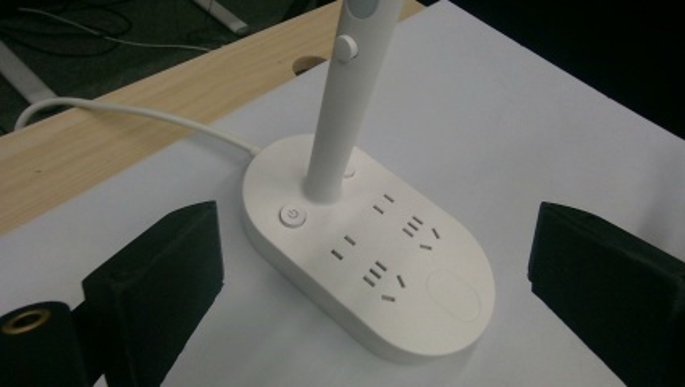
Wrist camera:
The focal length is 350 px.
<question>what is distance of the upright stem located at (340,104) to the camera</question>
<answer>0.160 metres</answer>
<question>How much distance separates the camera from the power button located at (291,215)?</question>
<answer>0.213 metres</answer>
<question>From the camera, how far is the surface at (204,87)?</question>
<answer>0.332 metres</answer>
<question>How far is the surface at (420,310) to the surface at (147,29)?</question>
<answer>1.641 metres</answer>
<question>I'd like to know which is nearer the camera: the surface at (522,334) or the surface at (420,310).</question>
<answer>the surface at (420,310)</answer>
